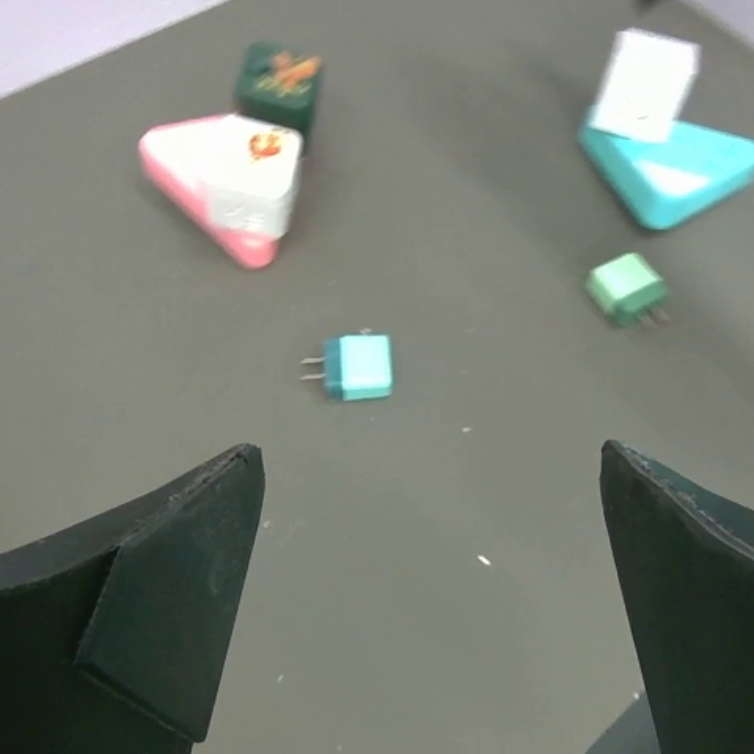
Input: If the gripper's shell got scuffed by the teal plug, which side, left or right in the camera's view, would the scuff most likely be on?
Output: Left.
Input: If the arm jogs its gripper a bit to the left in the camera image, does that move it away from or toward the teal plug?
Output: Toward.
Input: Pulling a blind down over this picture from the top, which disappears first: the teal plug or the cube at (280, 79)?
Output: The cube.
